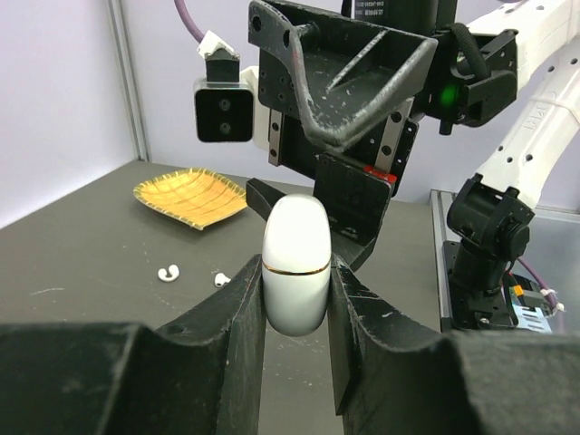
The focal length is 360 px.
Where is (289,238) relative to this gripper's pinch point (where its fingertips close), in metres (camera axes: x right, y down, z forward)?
(-0.002, -0.013, -0.041)

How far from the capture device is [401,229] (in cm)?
63.3

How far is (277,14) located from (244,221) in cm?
47.9

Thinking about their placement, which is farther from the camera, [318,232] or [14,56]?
[14,56]

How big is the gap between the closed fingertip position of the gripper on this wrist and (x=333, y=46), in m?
0.108

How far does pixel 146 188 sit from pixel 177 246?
0.183 m

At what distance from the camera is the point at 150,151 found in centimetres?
93.3

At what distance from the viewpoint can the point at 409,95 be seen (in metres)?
0.150

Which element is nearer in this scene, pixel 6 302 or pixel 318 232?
pixel 318 232

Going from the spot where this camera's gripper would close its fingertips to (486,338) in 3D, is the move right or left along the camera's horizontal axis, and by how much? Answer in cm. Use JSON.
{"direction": "right", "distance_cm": 1.7}

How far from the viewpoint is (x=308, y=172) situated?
0.819 feet

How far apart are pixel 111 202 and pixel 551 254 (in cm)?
78.9

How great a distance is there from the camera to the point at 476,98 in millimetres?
261

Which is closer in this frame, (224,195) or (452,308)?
(452,308)

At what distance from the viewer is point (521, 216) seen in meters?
0.403

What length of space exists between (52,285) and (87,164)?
0.391m

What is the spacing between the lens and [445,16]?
24.8 centimetres

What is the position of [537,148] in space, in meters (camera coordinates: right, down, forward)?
(0.272, -0.078, 0.392)

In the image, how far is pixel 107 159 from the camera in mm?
831

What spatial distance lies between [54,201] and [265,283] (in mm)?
729

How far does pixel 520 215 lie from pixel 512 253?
4.6cm

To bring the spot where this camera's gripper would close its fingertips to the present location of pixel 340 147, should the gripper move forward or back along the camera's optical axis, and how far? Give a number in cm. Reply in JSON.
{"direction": "back", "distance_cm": 3.4}

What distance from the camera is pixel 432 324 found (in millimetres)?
438

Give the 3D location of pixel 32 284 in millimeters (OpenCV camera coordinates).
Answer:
(-358, 90, 477)

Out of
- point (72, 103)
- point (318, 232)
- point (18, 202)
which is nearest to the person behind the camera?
point (318, 232)

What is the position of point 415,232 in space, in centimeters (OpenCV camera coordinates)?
(21.4, 2.5, 62.5)

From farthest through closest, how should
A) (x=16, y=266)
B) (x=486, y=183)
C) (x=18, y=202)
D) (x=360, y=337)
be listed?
1. (x=18, y=202)
2. (x=16, y=266)
3. (x=486, y=183)
4. (x=360, y=337)
